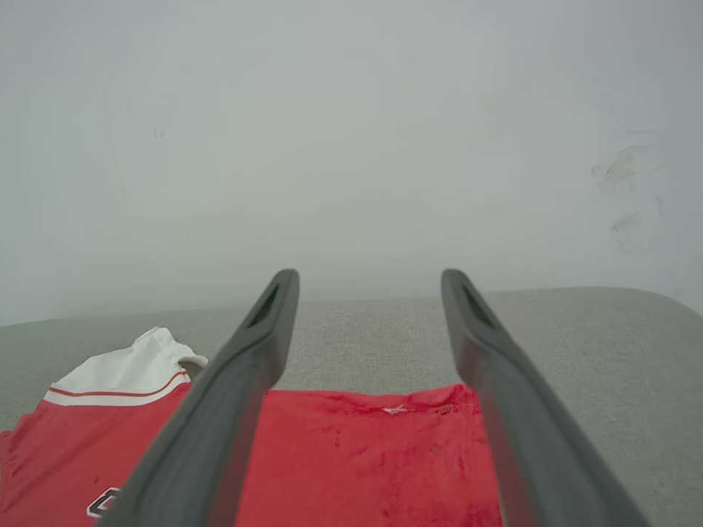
depth to the spot at [329, 368]	368 mm.
depth to the spot at [49, 287]	803 mm.
depth to the spot at [266, 230]	659 mm.
depth to the spot at [123, 198]	676 mm.
depth to the spot at [307, 271]	679 mm.
depth to the spot at [63, 175]	672 mm.
depth reading for the spot at [244, 178]	625 mm.
line length the spot at [49, 287] to the spot at [63, 175]	287 mm.
